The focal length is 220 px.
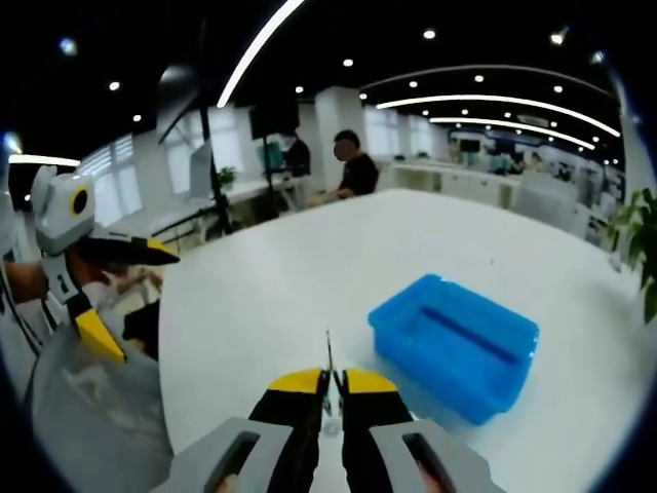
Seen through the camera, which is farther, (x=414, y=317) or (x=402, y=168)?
(x=402, y=168)

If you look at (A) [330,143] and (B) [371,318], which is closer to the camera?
(B) [371,318]

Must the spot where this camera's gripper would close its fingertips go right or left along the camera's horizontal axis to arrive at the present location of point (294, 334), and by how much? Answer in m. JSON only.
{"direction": "left", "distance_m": 0.053}

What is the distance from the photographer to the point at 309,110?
12.581ft

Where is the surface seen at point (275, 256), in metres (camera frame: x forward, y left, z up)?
(0.495, 0.130, 0.010)

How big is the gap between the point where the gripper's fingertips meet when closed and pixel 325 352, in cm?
12.5

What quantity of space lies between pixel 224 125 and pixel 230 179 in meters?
1.707

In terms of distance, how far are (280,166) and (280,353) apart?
1640 mm

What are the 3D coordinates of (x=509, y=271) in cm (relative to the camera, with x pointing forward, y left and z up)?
(33.0, -36.0, -2.2)

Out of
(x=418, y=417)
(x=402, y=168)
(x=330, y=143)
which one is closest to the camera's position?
(x=418, y=417)

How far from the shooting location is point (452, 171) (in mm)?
2194

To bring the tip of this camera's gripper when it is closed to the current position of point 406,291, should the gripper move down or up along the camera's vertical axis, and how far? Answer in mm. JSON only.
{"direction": "up", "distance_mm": 25}

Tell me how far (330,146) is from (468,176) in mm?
2361

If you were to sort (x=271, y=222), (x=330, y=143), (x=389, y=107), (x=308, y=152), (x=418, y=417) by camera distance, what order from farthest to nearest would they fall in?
(x=389, y=107) → (x=330, y=143) → (x=308, y=152) → (x=271, y=222) → (x=418, y=417)

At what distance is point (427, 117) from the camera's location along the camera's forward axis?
4515 millimetres

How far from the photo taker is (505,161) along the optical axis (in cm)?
305.7

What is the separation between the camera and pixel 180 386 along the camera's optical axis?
0.188 meters

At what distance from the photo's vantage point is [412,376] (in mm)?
188

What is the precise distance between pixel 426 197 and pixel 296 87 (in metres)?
3.996

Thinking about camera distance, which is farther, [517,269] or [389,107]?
[389,107]

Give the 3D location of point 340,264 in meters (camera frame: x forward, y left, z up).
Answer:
(0.429, -0.017, -0.008)

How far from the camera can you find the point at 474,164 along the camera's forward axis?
3656 millimetres

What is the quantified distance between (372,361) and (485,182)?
2.465 m

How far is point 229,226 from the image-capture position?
2.789 feet

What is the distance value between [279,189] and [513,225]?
77.29 inches

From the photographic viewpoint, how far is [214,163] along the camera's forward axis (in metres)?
0.747

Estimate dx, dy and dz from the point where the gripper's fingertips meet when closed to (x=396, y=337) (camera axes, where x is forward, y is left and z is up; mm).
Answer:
(60, -56, -9)
